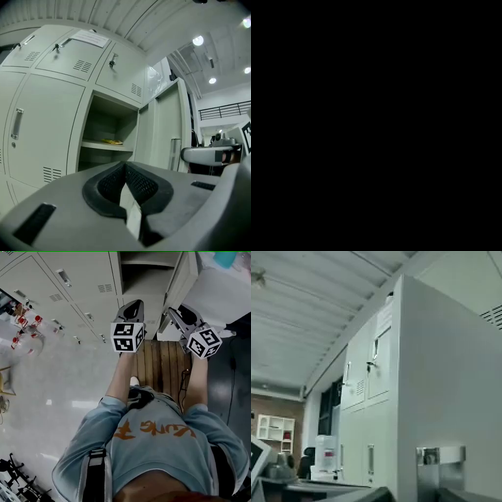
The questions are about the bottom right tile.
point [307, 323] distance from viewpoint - 2480 millimetres
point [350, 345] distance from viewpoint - 1023 millimetres
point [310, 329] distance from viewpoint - 2623 millimetres
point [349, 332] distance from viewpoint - 2413 millimetres
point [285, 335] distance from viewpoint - 2724 millimetres
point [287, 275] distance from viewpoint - 1715 millimetres
